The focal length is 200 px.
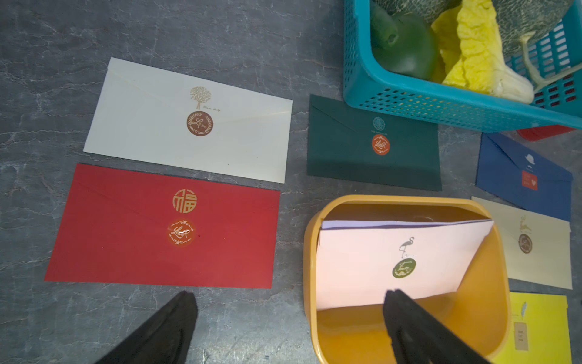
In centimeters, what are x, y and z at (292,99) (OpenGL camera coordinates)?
(0.5, 10.9, -28.2)

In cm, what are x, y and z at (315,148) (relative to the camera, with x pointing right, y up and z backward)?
(3.6, 4.5, -27.8)

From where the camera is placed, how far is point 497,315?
0.241 m

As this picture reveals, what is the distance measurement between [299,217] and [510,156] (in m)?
0.399

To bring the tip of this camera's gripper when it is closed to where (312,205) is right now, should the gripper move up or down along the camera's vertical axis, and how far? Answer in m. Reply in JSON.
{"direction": "up", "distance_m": 0.023}

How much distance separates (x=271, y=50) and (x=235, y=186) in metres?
0.186

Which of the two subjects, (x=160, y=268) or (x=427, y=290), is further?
(x=427, y=290)

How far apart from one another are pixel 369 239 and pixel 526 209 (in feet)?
1.162

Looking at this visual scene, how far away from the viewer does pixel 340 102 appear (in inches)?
11.69

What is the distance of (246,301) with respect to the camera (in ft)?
0.769

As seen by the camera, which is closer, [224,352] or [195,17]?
[224,352]

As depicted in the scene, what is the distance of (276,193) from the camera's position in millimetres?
258

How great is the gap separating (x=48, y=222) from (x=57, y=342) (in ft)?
0.352

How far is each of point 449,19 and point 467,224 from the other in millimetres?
226

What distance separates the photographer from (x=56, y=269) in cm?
19.9

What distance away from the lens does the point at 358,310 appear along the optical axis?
262 millimetres

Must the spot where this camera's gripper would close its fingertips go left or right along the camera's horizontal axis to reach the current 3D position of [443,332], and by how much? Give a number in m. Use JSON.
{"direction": "right", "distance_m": 0.050}

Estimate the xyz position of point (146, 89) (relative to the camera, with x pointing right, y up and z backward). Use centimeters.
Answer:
(-16.8, 10.4, -24.1)

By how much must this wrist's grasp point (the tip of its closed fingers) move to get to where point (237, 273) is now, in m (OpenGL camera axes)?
(-0.060, -0.047, -0.140)

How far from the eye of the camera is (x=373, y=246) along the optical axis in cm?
21.8

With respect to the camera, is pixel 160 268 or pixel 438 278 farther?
pixel 438 278

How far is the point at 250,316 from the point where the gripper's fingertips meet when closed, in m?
0.171

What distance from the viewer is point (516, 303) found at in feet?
1.052

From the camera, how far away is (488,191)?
0.338 metres

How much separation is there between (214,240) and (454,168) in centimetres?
37.6
